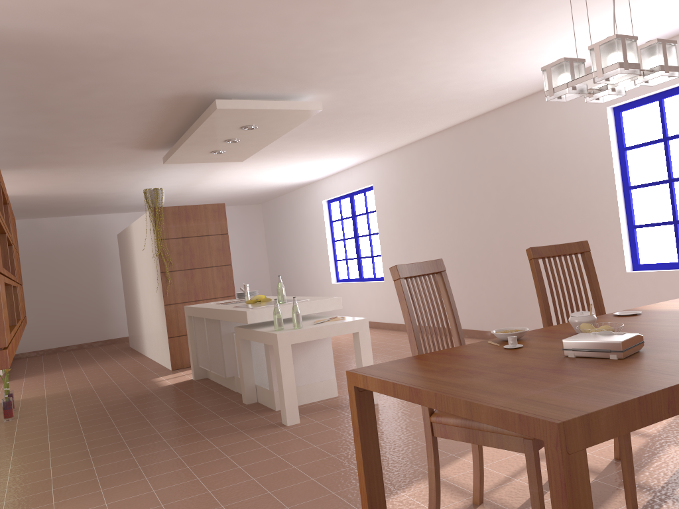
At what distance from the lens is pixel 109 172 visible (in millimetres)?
7238

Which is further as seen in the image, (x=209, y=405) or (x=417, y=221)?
(x=417, y=221)

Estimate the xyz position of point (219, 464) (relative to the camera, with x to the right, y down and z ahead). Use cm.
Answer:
(-70, 123, 344)

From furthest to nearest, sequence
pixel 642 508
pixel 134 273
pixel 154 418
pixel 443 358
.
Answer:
pixel 134 273
pixel 154 418
pixel 642 508
pixel 443 358

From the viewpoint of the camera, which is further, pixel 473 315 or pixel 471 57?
pixel 473 315

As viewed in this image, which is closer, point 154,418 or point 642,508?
point 642,508

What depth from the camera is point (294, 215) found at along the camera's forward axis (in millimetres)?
11278

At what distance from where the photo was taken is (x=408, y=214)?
787 centimetres

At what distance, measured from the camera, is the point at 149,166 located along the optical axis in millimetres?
7154

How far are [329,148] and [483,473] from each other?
5.41 meters

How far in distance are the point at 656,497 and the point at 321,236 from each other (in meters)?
8.17

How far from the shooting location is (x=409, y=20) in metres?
3.56

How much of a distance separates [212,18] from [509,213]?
3995 mm

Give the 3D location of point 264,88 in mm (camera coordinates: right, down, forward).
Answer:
(-585, -1292, 4574)

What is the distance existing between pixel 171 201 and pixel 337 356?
5.40 m

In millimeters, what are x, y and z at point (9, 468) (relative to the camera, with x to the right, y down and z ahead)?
(-2163, 1402, 3855)

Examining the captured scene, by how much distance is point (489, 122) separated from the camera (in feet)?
20.8

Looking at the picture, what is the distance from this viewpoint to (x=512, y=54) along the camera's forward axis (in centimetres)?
444

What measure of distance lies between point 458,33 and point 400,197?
13.7ft

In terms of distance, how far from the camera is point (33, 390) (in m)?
6.86

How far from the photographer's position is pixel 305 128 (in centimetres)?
609

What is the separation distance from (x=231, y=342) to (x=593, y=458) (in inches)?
134

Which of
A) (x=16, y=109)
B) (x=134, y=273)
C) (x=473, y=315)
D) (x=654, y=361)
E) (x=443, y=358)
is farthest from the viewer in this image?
(x=134, y=273)
